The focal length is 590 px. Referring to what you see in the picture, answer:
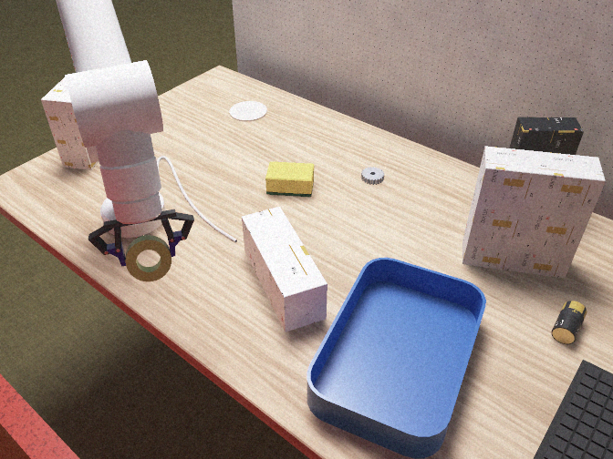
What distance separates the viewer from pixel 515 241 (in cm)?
95.1

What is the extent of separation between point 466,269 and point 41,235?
0.76 meters

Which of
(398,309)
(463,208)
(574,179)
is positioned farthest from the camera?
(463,208)

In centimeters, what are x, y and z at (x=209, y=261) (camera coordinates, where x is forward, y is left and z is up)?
(100.8, 16.7, -5.6)

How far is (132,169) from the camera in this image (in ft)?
2.31

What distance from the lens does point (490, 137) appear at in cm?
125.1

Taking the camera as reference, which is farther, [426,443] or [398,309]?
[398,309]

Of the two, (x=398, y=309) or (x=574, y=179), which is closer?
(x=574, y=179)

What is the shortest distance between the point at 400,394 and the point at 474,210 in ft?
1.03

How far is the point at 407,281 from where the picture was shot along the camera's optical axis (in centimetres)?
95.2

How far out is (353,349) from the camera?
34.19 inches

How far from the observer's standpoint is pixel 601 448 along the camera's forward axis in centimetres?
74.2

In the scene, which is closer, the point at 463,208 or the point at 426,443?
the point at 426,443

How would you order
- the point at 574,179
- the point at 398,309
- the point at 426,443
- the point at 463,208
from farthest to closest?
the point at 463,208 > the point at 398,309 > the point at 574,179 > the point at 426,443

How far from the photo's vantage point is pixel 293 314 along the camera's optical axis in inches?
34.45

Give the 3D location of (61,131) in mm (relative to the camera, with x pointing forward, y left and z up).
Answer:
(1157, 489, 196)

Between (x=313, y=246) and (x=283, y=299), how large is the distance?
207 mm

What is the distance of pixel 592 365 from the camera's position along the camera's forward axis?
83.7 centimetres

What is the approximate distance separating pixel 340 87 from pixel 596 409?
924mm

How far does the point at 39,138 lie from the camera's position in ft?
8.13

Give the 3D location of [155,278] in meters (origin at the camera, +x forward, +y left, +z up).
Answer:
(0.782, 0.202, -0.065)

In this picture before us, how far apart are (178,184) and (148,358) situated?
2.211 ft

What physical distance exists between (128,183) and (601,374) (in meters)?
0.68
